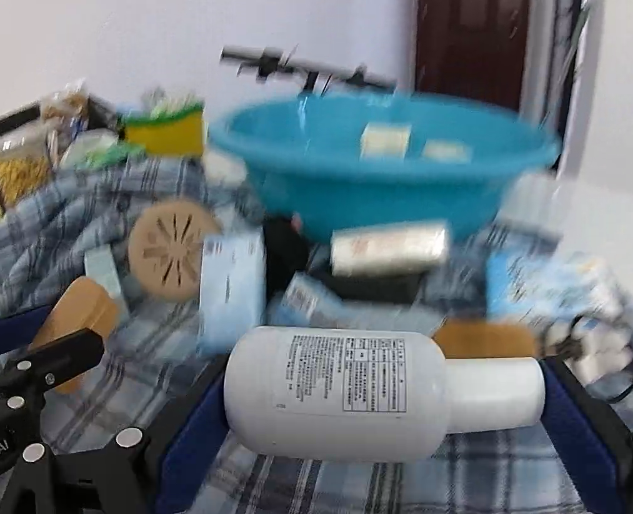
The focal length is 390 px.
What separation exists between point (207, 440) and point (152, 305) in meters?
0.228

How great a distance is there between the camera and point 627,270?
0.286 metres

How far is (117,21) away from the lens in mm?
709

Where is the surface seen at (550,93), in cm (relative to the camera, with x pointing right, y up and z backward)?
(177.8, 129.7, -239.2)

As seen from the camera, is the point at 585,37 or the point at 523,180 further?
the point at 585,37

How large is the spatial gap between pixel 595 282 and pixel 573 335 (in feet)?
0.179

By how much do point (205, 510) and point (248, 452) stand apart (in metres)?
0.041

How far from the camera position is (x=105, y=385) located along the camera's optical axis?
222 millimetres

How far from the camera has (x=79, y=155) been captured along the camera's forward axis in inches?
18.39

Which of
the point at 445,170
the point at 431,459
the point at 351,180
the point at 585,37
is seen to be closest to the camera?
the point at 431,459

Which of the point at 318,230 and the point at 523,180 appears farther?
the point at 523,180

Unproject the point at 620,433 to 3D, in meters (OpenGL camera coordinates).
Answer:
(0.066, -0.041, -0.059)

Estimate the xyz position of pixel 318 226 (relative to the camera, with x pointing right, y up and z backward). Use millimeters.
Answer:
(1, 24, -301)

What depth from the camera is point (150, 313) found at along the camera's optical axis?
284 millimetres

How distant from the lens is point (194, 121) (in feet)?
1.847

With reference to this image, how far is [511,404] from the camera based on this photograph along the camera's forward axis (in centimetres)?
9.0

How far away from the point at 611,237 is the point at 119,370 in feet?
1.596

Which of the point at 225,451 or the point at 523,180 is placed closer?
the point at 225,451

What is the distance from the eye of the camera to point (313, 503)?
15.7 centimetres

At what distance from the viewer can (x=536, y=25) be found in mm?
2713

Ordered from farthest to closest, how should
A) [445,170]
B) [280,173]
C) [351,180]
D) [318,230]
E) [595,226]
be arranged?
[595,226], [318,230], [280,173], [351,180], [445,170]

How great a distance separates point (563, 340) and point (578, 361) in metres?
0.016

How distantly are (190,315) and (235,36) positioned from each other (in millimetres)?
1186
